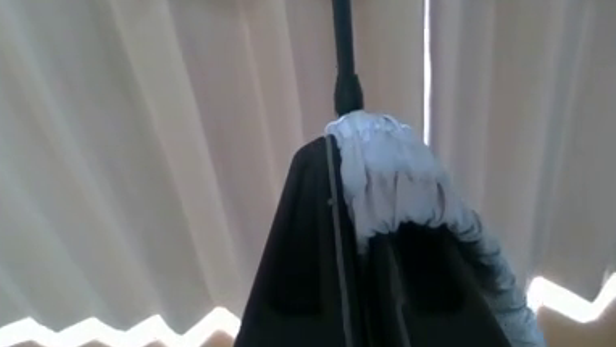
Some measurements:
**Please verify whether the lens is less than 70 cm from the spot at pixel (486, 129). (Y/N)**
N

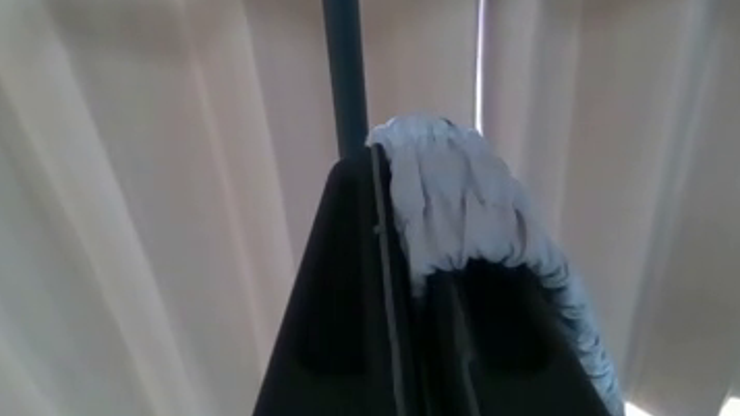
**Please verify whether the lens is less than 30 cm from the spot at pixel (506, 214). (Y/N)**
Y

